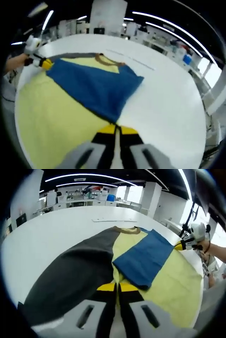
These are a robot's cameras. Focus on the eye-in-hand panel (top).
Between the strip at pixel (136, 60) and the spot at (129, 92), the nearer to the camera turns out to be the spot at (129, 92).
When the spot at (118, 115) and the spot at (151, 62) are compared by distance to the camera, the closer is the spot at (118, 115).
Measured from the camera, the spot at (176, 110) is 16.6 centimetres away.
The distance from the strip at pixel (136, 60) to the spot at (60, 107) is 35.3 centimetres.
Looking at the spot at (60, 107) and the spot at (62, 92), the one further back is the spot at (62, 92).
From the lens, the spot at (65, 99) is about 13.7 centimetres away.
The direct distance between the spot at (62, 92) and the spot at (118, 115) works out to 14.1 centimetres.
